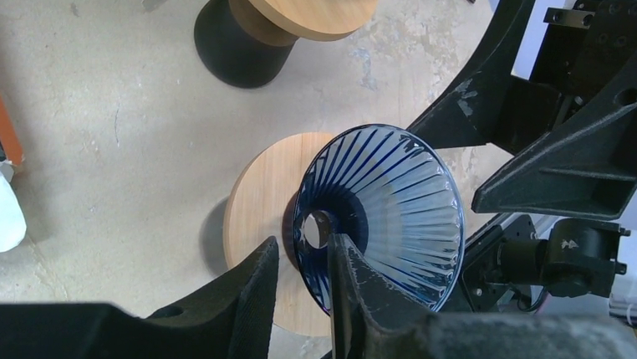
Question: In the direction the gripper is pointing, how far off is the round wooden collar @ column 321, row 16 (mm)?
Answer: about 156 mm

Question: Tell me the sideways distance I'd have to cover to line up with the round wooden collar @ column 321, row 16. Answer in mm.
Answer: right: 4 mm

